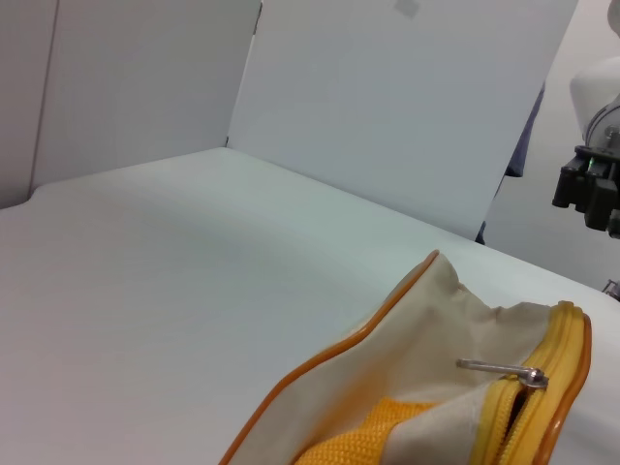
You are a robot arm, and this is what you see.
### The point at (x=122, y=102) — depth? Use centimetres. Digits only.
64.7

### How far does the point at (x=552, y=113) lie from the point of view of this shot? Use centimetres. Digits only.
166.5

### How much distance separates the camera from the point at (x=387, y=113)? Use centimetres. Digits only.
85.5

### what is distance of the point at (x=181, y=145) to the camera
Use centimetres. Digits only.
80.3

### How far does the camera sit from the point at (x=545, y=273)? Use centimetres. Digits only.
79.4

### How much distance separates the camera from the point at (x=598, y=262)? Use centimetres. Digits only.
174.3

